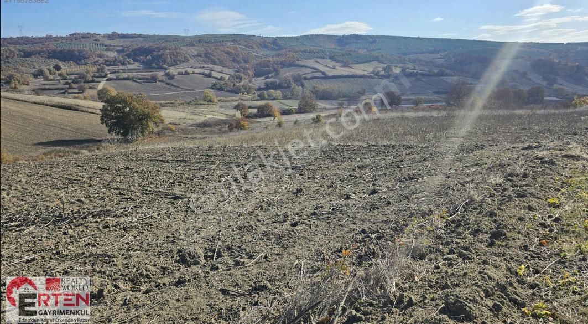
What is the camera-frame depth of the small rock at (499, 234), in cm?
450.0
